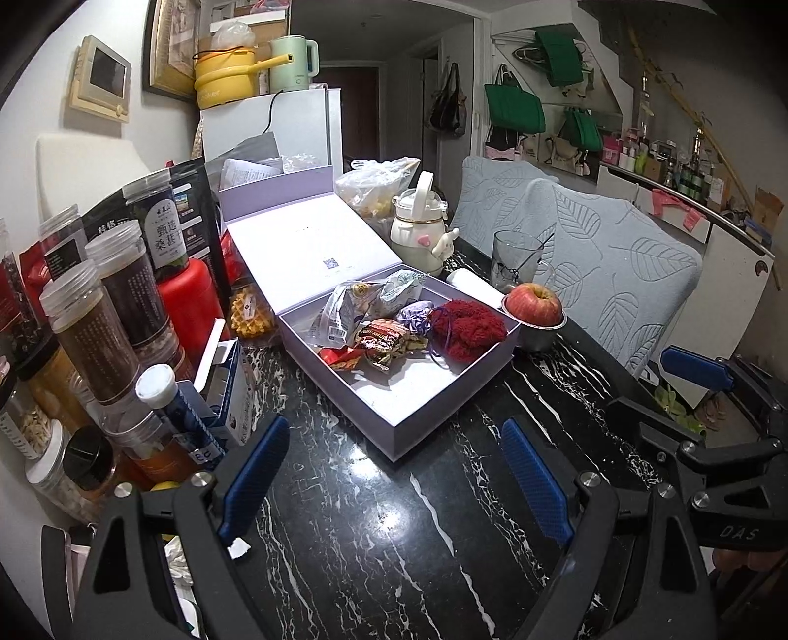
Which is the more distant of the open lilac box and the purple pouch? purple pouch
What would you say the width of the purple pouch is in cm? 4.4
